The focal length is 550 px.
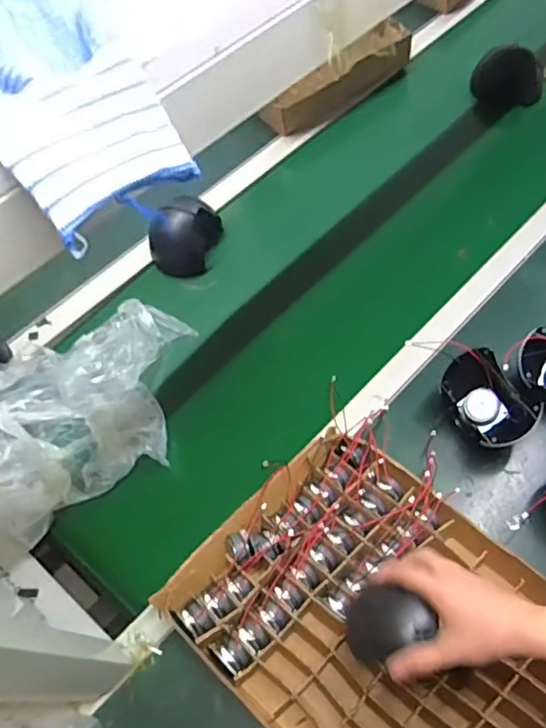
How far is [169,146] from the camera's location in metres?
0.300

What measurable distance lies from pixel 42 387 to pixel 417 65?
95.8 cm

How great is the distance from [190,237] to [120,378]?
24.5 cm

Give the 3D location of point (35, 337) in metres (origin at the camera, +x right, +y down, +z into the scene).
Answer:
(-0.349, -0.026, 0.915)

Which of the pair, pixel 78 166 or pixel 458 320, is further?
pixel 458 320

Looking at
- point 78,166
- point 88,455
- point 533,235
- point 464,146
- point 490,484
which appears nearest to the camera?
point 78,166

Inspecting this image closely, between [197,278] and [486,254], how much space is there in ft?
1.540

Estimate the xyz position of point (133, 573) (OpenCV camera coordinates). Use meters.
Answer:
(-0.191, 0.295, 0.750)

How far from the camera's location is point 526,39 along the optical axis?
4.957ft

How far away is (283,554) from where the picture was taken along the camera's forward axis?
605 mm

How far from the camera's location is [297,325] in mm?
919

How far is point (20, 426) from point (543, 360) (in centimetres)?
70.3

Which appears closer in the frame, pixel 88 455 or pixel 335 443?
pixel 335 443

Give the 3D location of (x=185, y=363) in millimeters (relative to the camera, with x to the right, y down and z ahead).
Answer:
(-123, 9, 852)

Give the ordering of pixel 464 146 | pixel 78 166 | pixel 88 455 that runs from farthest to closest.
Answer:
pixel 464 146
pixel 88 455
pixel 78 166

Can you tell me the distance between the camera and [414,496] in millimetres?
613

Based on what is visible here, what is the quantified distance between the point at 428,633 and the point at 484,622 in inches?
2.00

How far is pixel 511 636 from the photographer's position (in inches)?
15.18

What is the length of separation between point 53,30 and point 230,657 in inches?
21.02

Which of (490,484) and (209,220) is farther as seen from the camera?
(209,220)

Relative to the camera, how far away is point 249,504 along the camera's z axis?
2.127 ft

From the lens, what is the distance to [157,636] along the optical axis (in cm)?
62.7

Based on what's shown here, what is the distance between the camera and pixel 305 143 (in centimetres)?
105.0
